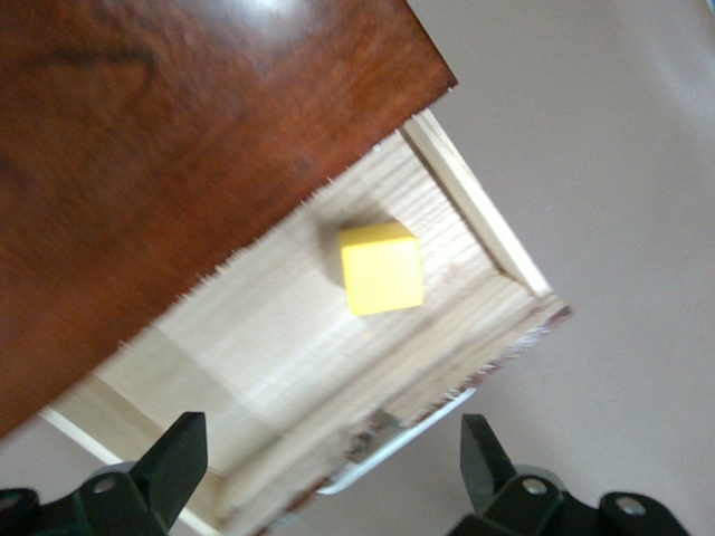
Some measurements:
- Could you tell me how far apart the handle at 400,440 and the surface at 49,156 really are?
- Approx. 27.2 cm.
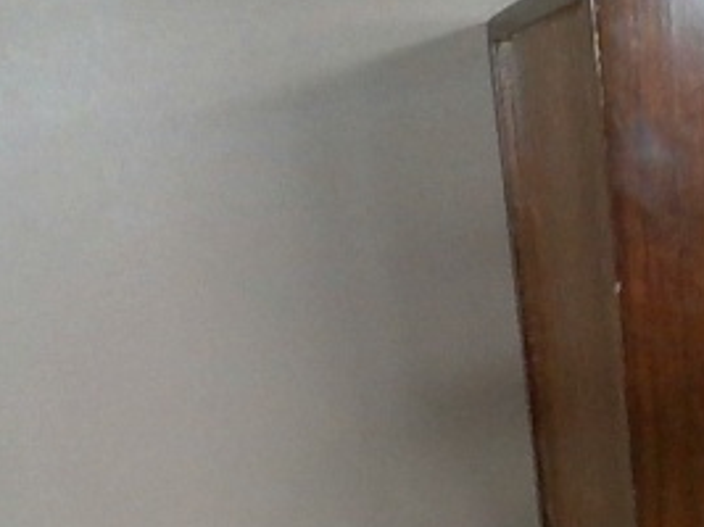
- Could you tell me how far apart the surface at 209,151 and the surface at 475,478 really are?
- Approx. 24.7 cm.
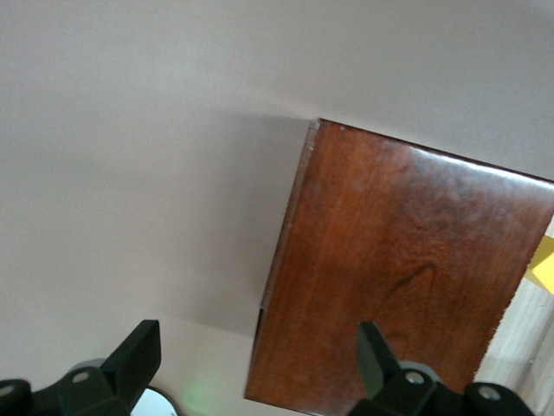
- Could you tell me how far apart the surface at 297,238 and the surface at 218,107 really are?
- Approx. 28.9 cm.
